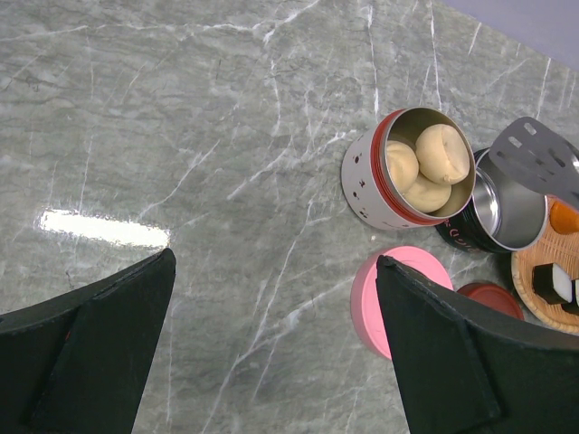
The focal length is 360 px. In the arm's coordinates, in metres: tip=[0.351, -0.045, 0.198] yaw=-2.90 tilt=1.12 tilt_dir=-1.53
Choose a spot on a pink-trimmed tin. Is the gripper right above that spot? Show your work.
Pink-trimmed tin: pixel (373, 196)
Where the gripper would land: (204, 275)
Error right in the image ≈ 0.145 m
Error up in the image ≈ 0.077 m
Image right, in the arm's axes = (cos(yaw), sin(yaw)) = (cos(-2.90), sin(-2.90)) = (-0.971, -0.239)
Image up, in the arm's axes = (-sin(yaw), cos(yaw)) = (0.239, -0.971)
Move = error right · image right + error up · image up = 0.145 · (-0.971, -0.239) + 0.077 · (0.239, -0.971) = (-0.122, -0.109) m
Target = tip + move = (0.351, -0.045) + (-0.122, -0.109) = (0.229, -0.154) m
Length of the move = √((-0.122)² + (-0.109)²) = 0.164 m
Lined up (within 0.02 m)? 0.164 ≥ 0.02, so no
